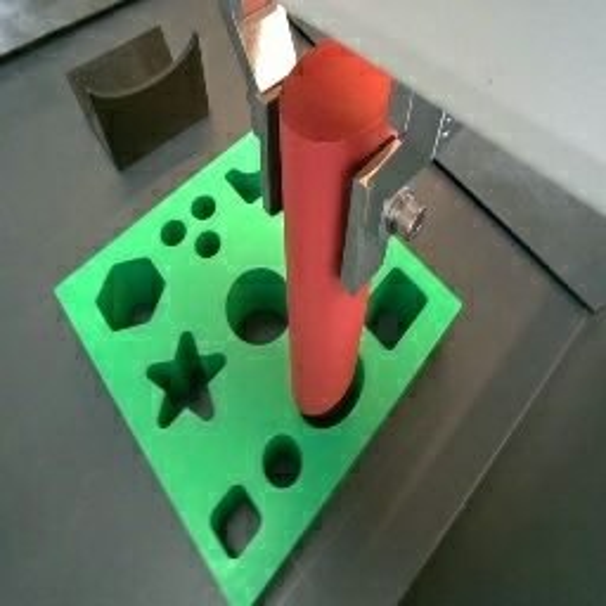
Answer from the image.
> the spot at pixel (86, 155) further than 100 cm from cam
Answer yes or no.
No.
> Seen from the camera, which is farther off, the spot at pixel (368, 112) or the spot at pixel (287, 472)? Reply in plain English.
It would be the spot at pixel (287, 472).
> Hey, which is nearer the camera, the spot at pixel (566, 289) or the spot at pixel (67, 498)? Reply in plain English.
The spot at pixel (67, 498), it seems.
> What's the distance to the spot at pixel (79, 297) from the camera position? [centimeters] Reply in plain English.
That's 28.8 cm.
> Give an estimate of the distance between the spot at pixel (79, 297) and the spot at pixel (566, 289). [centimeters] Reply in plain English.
It's about 44.0 cm.
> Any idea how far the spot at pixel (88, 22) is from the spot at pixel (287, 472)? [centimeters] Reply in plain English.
Just about 54.4 cm.
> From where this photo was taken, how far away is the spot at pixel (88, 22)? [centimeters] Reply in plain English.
Approximately 52.0 cm.
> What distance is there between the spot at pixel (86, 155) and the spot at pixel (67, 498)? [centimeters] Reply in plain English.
About 28.5 cm apart.
